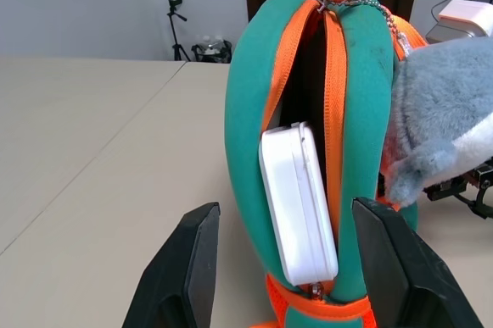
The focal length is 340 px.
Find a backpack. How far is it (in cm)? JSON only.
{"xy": [331, 89], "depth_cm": 16.3}
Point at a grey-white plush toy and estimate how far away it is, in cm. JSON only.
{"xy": [462, 91], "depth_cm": 15.6}
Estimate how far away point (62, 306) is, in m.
0.316
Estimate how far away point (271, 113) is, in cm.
17.9
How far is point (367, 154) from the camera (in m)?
0.161
